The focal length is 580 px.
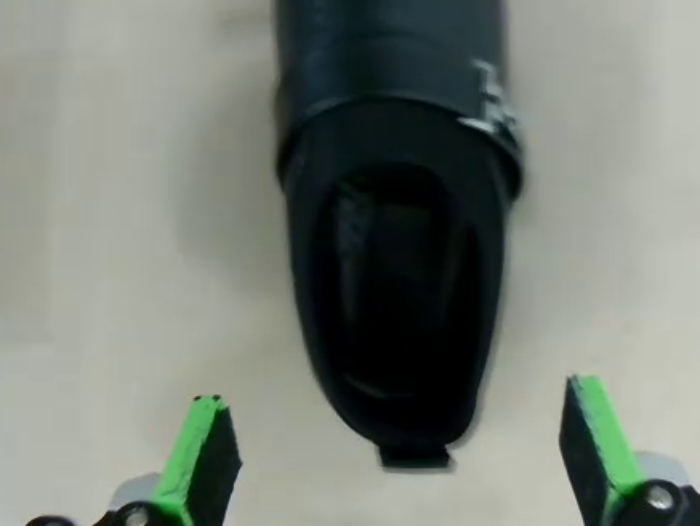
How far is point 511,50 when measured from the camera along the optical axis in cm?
22.8

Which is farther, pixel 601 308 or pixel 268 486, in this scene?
pixel 268 486

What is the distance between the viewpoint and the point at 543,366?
28.5 centimetres

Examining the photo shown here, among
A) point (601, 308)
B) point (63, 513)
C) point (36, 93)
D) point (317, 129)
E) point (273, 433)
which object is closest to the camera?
point (317, 129)

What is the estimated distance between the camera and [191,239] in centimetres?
25.7

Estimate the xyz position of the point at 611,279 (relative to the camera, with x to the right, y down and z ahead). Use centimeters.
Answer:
(12.9, 0.8, 26.8)

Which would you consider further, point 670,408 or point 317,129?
point 670,408

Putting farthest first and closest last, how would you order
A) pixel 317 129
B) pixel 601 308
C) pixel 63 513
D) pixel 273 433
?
pixel 63 513 → pixel 273 433 → pixel 601 308 → pixel 317 129

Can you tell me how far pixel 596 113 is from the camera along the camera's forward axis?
23.8 cm

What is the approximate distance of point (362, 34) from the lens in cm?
15.6

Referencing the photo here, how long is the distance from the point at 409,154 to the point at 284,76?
0.169ft

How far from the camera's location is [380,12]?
0.518ft

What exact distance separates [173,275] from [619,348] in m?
0.229

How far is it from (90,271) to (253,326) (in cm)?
8.4

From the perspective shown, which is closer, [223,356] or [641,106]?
[641,106]

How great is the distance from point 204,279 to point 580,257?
17.8cm

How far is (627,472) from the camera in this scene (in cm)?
9.1

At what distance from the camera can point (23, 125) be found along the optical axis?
23.5cm

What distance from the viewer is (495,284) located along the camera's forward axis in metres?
0.182

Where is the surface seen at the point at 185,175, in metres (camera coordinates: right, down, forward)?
(-0.072, -0.038, 0.246)

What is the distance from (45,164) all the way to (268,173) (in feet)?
0.350

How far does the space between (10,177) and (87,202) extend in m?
0.044

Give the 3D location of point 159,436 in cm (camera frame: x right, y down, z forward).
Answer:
(-10.6, 9.5, 29.8)
